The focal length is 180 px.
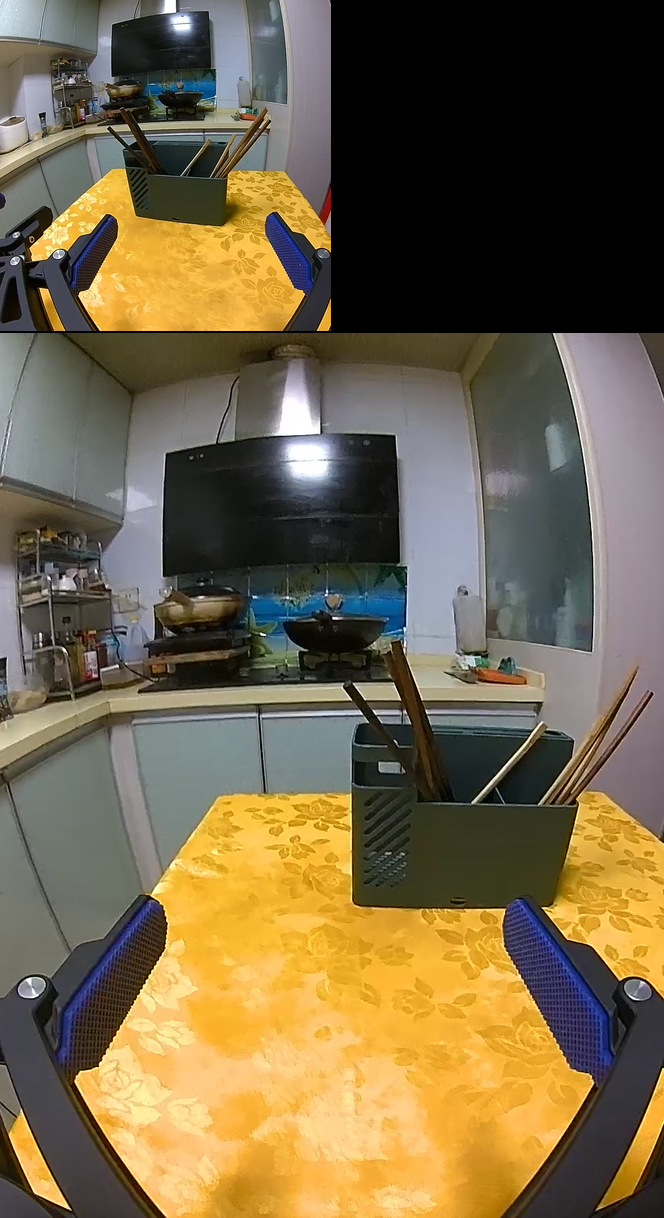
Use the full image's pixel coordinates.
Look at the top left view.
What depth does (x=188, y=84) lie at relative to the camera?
4.758 ft

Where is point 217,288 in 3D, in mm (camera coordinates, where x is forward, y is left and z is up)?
(224, -71, -186)

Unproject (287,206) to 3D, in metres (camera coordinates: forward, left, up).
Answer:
(0.378, -0.302, -0.104)

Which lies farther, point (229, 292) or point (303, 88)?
point (303, 88)

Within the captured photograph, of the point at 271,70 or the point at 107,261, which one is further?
the point at 271,70

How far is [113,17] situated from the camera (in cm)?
131.5

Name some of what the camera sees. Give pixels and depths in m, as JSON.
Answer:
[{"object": "dark chopsticks", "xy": [140, 145], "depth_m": 0.335}]

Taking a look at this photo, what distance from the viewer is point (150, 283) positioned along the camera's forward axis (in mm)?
247

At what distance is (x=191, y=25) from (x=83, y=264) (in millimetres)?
1587

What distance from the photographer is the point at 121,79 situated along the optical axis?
5.081 feet

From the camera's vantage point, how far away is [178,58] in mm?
1273

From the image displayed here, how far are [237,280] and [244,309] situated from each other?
5.5 centimetres

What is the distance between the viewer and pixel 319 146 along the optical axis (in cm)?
64.7

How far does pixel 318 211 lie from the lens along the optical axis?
0.763 metres

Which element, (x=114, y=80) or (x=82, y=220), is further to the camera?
(x=114, y=80)

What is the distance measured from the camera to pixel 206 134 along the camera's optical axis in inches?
40.40

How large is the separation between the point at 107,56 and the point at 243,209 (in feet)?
5.748

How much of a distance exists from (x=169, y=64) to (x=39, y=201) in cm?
130.5
